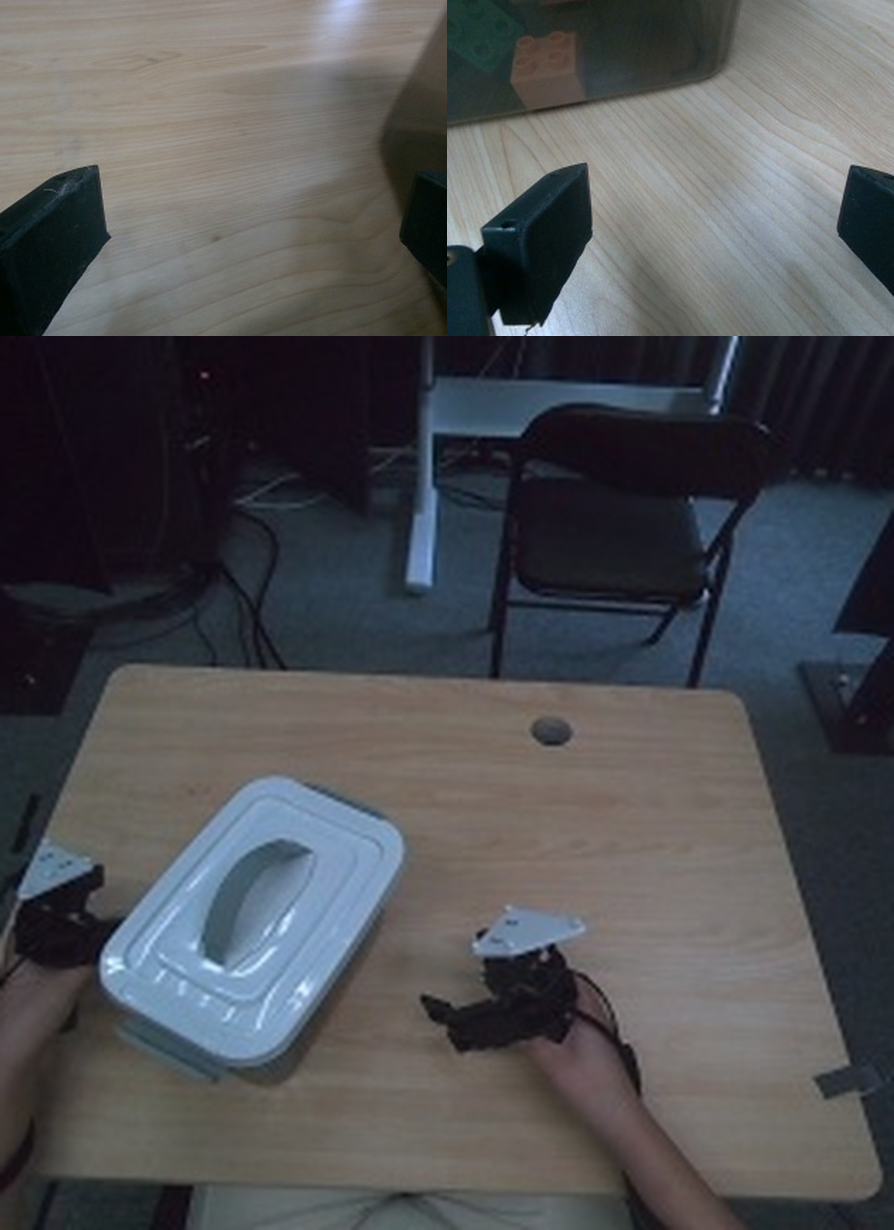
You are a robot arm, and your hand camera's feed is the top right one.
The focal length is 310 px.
Could you estimate how far the box wall at (668, 45) is from the camera (inches)? I'd say 5.9in.
Relative to the camera, is the point at (858, 76) nearer than the point at (461, 210)? Return a boolean. false
From the point at (461, 210), how far is the box wall at (668, 45) (inches)? Looks like 4.7in.
whats closer to the camera the point at (672, 76) or the point at (722, 161) The point at (722, 161), I think.
